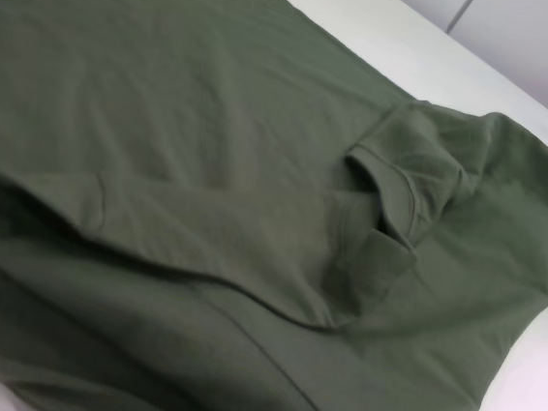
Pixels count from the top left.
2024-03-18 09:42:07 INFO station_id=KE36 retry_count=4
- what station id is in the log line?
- Station ID is KE36
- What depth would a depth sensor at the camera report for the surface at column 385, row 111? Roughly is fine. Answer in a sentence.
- That's 0.52 meters.
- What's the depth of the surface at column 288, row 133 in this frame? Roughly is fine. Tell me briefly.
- 0.42 meters, roughly.
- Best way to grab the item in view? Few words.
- Pinch a raised edge and lift gently.
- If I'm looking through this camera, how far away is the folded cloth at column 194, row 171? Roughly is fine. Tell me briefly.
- About 0.34 meters.
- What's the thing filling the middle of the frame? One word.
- Fabric
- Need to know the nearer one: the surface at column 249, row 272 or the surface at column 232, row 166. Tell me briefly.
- Looks like the surface at column 249, row 272.
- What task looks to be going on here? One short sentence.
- It looks like a crumpled item is being handled, maybe to straighten or fold it.
